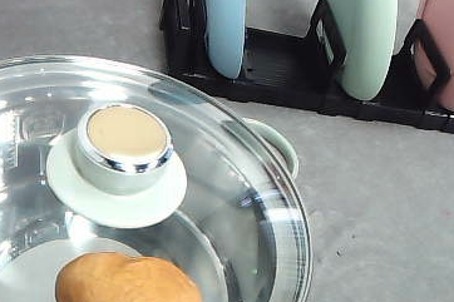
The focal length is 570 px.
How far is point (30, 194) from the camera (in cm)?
38.8
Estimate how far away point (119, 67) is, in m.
0.383
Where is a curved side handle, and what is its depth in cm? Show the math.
Position in the image: (275, 139)
Opposite edges: (257, 120), (298, 168)
Apparent size = √((298 − 257)² + (168 − 120)²) = 63 px
True size ≈ 4.8 cm
Distance from the camera = focal length × true size ÷ apparent size = 570 × 4.8 ÷ 63 = 43.4 cm
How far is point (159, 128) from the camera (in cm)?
28.5
